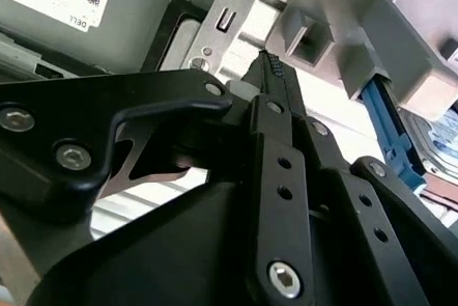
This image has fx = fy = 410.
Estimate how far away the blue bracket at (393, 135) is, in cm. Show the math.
Physical span: about 1.8 cm
Opposite edges: (380, 141), (404, 132)
Span in the image = sqrt((404 - 380)^2 + (141 - 132)^2) = 26 px
Depth = focal length * physical span / span in the image = 410 * 1.8 / 26 = 28.4 cm
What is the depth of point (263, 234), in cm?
7.0
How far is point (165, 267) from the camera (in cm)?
6.5
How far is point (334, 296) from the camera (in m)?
0.07
